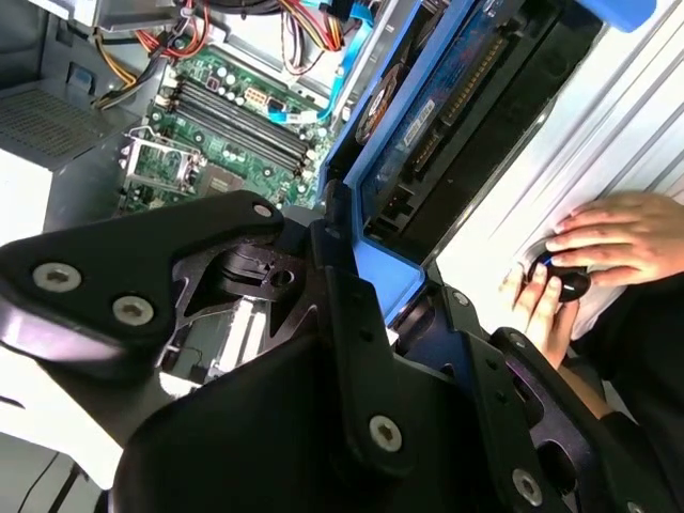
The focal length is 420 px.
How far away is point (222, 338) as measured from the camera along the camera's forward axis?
459 mm

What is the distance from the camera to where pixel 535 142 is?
438mm

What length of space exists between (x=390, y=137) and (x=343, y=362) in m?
0.10

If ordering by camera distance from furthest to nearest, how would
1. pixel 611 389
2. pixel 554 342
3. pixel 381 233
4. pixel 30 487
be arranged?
pixel 30 487 > pixel 611 389 > pixel 554 342 > pixel 381 233

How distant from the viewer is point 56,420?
0.211 ft

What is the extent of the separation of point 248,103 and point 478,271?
12.94 inches

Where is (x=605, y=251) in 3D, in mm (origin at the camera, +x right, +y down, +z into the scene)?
(280, -3, 443)

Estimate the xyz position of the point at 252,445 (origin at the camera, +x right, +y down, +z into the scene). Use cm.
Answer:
(-1.3, 2.7, 6.1)

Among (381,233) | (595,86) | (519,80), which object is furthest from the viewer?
(595,86)

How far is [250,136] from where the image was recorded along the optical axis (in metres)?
0.42

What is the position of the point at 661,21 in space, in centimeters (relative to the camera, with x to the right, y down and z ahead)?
(28.9, -21.0, 37.8)

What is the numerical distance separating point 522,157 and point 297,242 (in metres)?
0.40

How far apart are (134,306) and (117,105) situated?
0.43 meters

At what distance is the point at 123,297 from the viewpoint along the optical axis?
0.221 ft

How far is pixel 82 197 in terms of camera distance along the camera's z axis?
14.45 inches

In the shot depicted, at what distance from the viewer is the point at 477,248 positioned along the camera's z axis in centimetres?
50.4

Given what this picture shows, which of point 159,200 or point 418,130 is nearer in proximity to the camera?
point 418,130

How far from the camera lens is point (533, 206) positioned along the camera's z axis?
47.4 centimetres

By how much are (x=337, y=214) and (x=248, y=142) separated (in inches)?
12.48

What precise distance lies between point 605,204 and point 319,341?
18.81 inches

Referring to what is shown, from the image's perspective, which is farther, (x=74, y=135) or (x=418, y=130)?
(x=74, y=135)

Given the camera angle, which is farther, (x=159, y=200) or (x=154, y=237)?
(x=159, y=200)

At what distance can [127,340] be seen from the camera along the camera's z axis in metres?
0.06
